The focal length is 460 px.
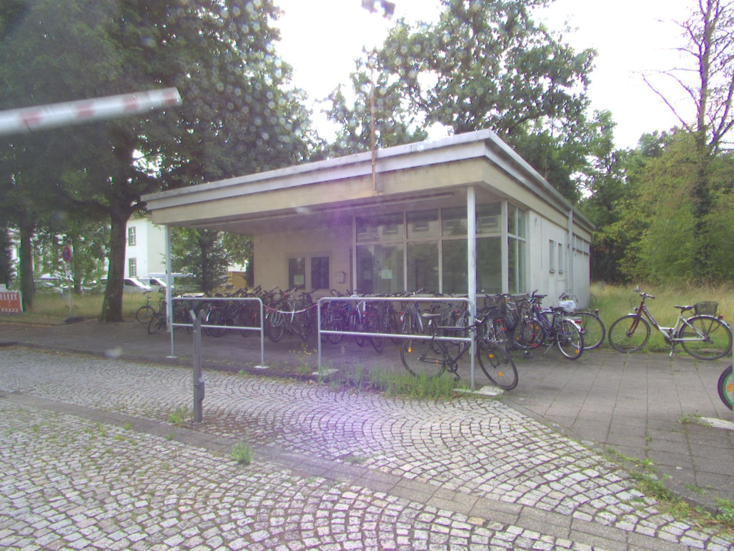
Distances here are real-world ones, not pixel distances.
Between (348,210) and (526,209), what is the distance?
4481 mm

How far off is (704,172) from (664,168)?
1909 mm

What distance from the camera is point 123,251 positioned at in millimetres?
16686

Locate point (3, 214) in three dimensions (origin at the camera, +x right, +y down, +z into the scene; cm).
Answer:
(-1942, -314, 2378)

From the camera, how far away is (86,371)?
8.43 m

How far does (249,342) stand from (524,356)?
6.06 m

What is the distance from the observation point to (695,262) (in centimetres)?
2316

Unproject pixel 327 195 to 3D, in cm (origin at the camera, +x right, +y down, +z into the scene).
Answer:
(-86, -166, 988)

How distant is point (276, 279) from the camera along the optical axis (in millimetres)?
15878

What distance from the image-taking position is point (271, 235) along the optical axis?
52.4 feet

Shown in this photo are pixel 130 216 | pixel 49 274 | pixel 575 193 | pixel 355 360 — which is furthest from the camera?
pixel 49 274

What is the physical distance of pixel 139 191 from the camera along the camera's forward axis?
15.4m

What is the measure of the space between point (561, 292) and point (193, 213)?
11.7m

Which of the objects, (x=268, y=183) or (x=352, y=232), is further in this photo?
(x=352, y=232)

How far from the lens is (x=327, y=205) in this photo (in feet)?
33.5

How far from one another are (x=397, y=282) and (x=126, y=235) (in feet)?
34.6

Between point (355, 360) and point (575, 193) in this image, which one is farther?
point (575, 193)

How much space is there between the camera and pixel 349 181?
9549 millimetres

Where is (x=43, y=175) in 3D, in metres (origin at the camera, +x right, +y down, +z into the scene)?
(-9.53, -2.84, 13.17)

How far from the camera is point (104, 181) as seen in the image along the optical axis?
578 inches

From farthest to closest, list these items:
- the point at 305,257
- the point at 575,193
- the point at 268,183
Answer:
the point at 575,193
the point at 305,257
the point at 268,183

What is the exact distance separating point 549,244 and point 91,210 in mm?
15375
